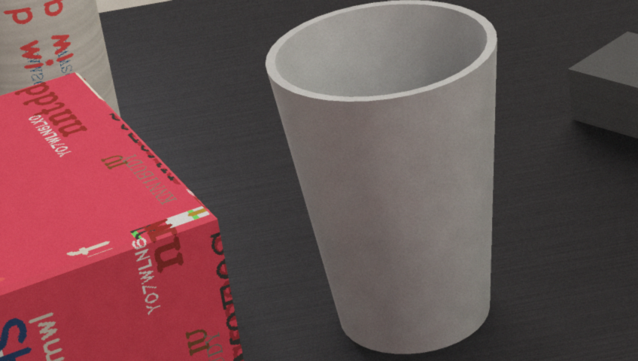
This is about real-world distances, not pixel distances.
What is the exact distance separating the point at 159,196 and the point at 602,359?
315mm

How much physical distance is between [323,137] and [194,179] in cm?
17.7

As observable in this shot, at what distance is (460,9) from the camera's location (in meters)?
0.58

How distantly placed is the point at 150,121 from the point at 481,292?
0.23m

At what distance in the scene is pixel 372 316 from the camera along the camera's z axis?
0.58 metres

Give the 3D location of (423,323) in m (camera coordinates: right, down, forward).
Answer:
(0.034, 0.046, 0.580)

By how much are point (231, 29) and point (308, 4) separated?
4.1 centimetres

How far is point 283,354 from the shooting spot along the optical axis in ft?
1.96

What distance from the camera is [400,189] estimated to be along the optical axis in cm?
54.9

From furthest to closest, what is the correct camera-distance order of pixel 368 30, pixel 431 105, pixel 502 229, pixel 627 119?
pixel 627 119 > pixel 502 229 > pixel 368 30 > pixel 431 105

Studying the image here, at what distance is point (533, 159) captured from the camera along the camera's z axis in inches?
27.22

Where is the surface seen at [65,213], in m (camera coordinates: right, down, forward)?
(-0.040, 0.005, 0.282)

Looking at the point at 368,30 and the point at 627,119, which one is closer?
the point at 368,30

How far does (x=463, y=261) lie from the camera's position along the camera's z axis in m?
0.57

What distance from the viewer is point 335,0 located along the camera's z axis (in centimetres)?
85.4

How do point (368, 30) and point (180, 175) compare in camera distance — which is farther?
point (180, 175)

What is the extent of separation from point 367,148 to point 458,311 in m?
0.07

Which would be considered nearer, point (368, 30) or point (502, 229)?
point (368, 30)

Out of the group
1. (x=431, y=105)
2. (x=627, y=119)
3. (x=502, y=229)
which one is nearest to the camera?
(x=431, y=105)

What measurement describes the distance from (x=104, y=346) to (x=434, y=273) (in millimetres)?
302

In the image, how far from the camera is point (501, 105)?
28.92 inches

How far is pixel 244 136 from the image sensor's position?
741 millimetres

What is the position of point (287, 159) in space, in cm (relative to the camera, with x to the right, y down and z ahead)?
(-1.3, -0.9, 71.9)
